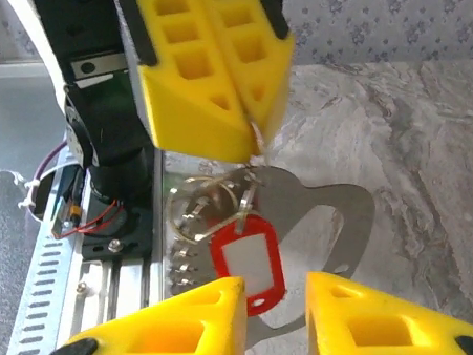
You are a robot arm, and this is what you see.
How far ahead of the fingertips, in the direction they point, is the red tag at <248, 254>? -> 37 millimeters
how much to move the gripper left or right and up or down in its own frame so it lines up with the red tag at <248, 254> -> left by 9 millimeters / down by 20 millimeters
